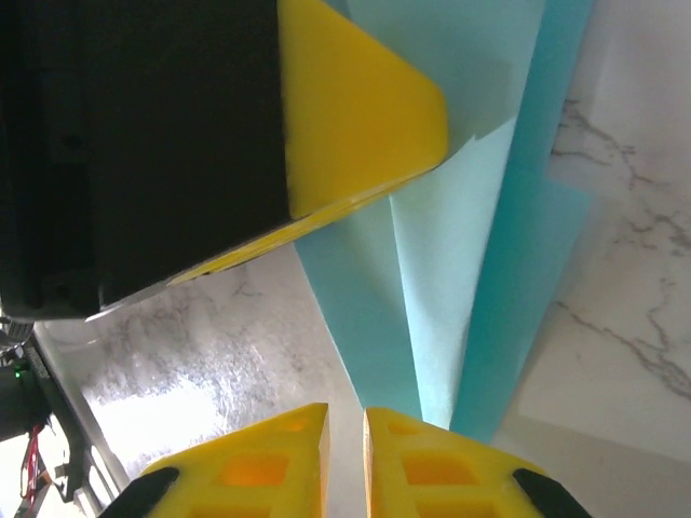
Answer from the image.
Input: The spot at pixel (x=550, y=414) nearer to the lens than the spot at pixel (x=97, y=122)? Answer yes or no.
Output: No
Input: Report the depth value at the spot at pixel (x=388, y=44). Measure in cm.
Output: The depth is 10.3 centimetres.
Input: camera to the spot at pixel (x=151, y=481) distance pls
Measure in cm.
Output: It's roughly 6.0 centimetres from the lens.
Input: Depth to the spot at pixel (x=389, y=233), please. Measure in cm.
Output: I'd estimate 11.2 centimetres.
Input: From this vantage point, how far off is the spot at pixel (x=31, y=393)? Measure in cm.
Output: Depth: 34.9 centimetres.
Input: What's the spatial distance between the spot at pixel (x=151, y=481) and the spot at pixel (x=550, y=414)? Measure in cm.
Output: Roughly 7.8 centimetres.
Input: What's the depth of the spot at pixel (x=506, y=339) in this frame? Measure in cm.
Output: Around 9.4 centimetres.
